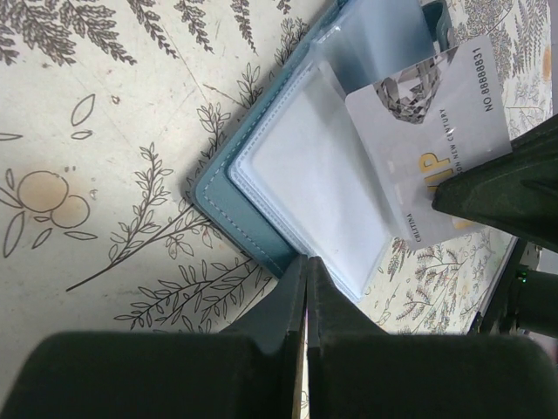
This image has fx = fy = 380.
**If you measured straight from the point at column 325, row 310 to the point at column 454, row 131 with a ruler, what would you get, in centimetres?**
~9.5 centimetres

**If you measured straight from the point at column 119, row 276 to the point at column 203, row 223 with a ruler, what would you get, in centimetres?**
~2.9 centimetres

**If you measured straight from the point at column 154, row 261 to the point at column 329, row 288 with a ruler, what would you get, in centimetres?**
~5.2 centimetres

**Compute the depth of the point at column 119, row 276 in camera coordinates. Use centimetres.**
~10.7 centimetres

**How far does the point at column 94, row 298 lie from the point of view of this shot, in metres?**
~0.103 metres

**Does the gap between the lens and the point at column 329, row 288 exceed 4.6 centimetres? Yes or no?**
yes

